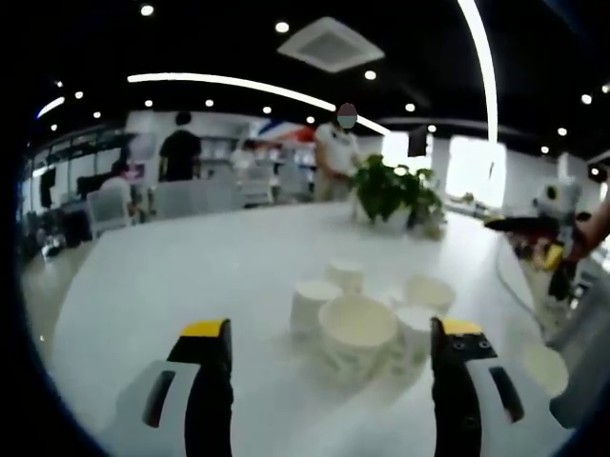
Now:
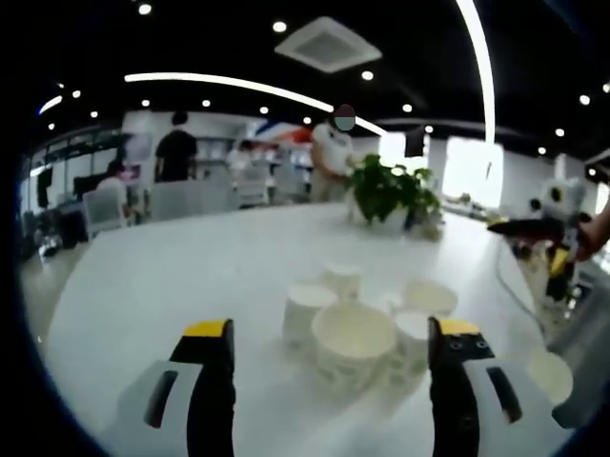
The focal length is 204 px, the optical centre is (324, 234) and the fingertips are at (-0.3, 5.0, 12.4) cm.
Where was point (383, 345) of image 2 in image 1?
[385, 334]
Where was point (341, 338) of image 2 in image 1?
[345, 328]
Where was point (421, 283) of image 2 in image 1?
[423, 279]
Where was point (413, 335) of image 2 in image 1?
[413, 326]
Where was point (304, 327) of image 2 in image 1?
[310, 320]
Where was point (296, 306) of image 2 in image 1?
[303, 299]
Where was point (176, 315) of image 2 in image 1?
[181, 313]
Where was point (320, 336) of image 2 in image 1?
[326, 326]
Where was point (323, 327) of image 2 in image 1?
[329, 318]
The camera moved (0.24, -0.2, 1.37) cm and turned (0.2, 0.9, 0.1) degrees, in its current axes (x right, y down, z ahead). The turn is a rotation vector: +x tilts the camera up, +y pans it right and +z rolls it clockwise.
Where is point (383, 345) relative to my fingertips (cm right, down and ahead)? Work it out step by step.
Match in image 1: (385, 334)
Lens distortion: too large to triangulate
Estimated depth ≈ 14.2 cm
Right of the camera ≈ 4.7 cm
Down from the camera ≈ 9.0 cm
From the fingertips = (right, down, depth) - fingertips = (4.7, 9.0, 14.2) - (-0.3, 5.0, 12.4) = (5.0, 4.0, 1.8) cm
Between the fingers? no
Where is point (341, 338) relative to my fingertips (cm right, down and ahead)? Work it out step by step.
Match in image 1: (345, 328)
Lens distortion: small
With the camera's turn undone = (345, 328) rotated by (-0.2, -0.9, -0.1) degrees = (342, 329)
Parallax in y = 329 - 338 = -9 px, too small to triangulate
Estimated depth ≈ 15.0 cm
Right of the camera ≈ 1.3 cm
Down from the camera ≈ 8.5 cm
From the fingertips = (right, down, depth) - fingertips = (1.3, 8.5, 15.0) - (-0.3, 5.0, 12.4) = (1.6, 3.5, 2.6) cm
Between the fingers? no
